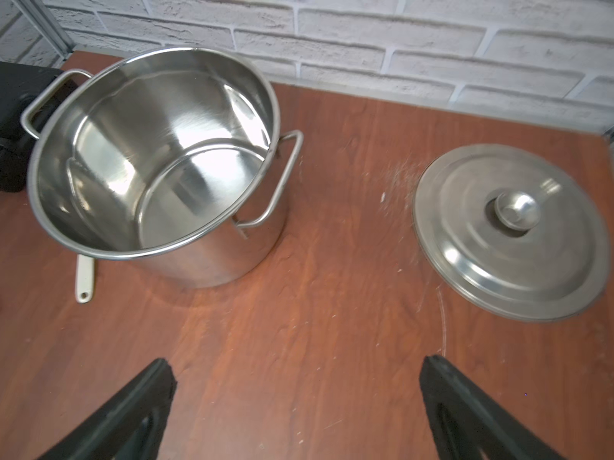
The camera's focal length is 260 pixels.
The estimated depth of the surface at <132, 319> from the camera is 35 cm.
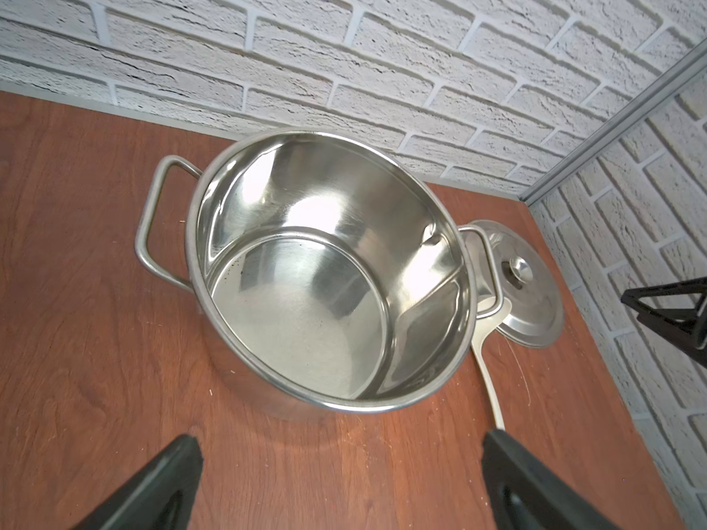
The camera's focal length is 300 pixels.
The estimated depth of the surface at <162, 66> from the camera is 41 cm.
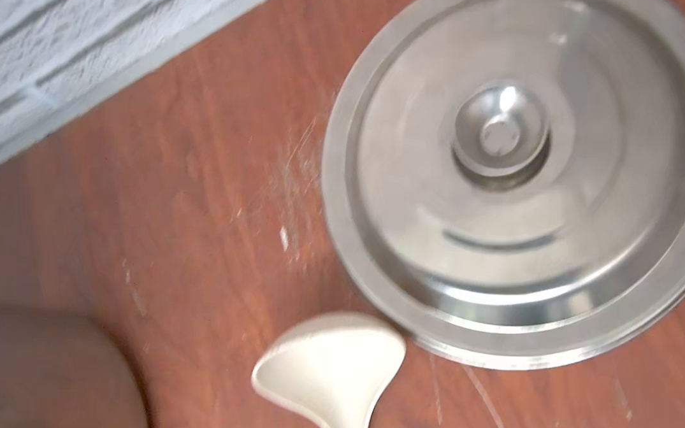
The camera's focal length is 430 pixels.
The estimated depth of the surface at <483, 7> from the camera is 30 cm.
